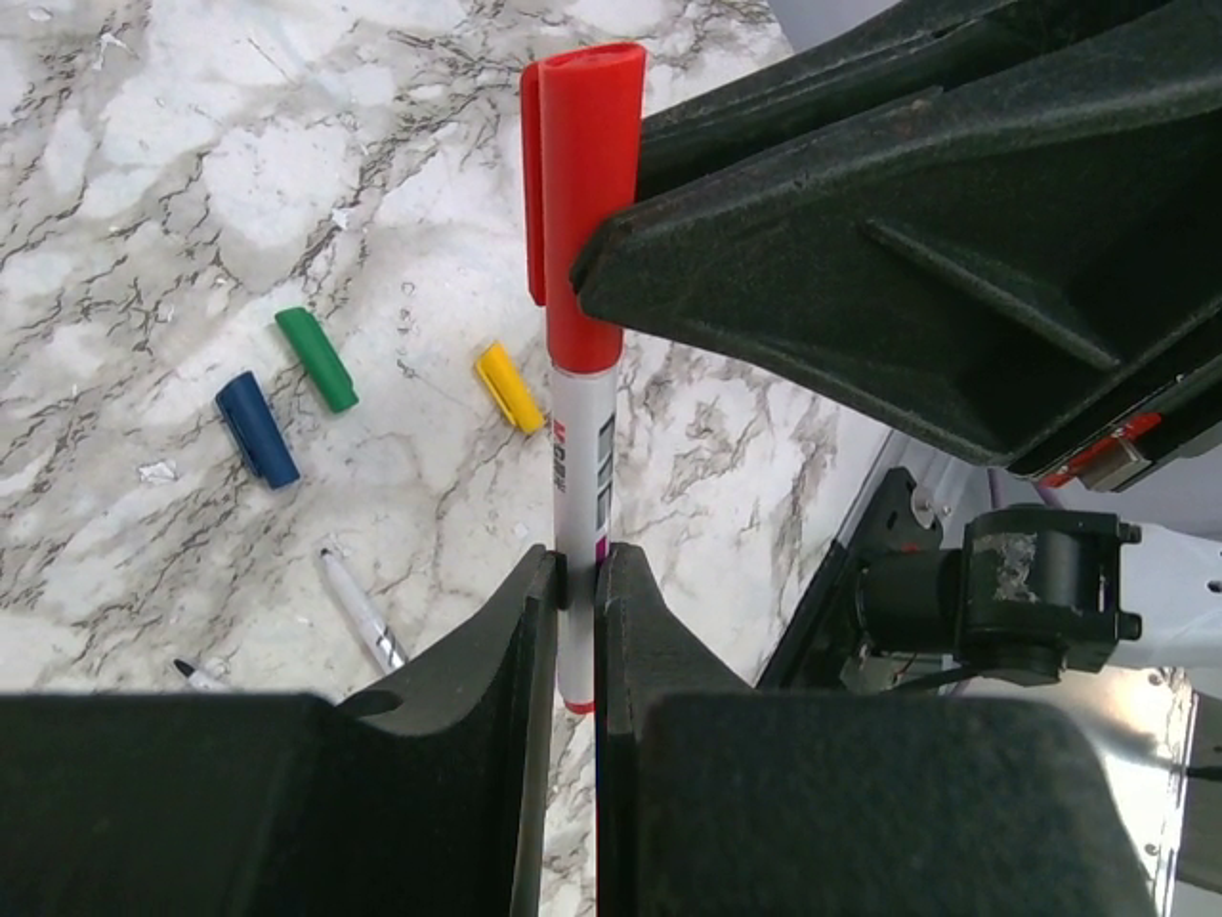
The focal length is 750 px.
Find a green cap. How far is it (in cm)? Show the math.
Location: (316, 356)
Opposite edges: (288, 309), (349, 408)
Span in the image = √((349 - 288)² + (408 - 309)²) = 116 px
Real span ≈ 4.2 cm
Depth = focal length × real span / span in the image = 750 × 4.2 / 116 = 27.2 cm
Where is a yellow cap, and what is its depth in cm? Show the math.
Location: (506, 388)
Opposite edges: (485, 352), (533, 433)
Span in the image = √((533 - 485)² + (433 - 352)²) = 94 px
Real span ≈ 4.1 cm
Depth = focal length × real span / span in the image = 750 × 4.1 / 94 = 32.7 cm
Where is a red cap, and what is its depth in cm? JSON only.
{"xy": [583, 172], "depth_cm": 8.6}
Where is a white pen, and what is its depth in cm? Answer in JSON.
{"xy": [577, 461], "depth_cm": 11.7}
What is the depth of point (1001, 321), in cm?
11.4
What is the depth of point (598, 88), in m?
0.079
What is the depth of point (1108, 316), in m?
0.108
